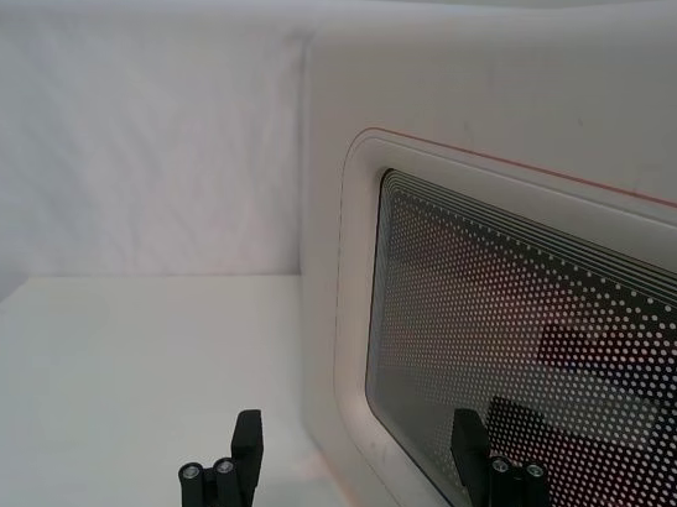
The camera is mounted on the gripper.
The depth of the surface at [621, 491] is fourteen centimetres.
Given the surface at [443, 99] and the surface at [229, 31], the farther one from the lens is the surface at [229, 31].
The distance from the camera to the surface at [197, 204] is fifty-five centimetres.
The depth of the surface at [42, 9] is forty-five centimetres.
Of the surface at [337, 396] and the surface at [465, 176], the lower depth value goes to the surface at [465, 176].
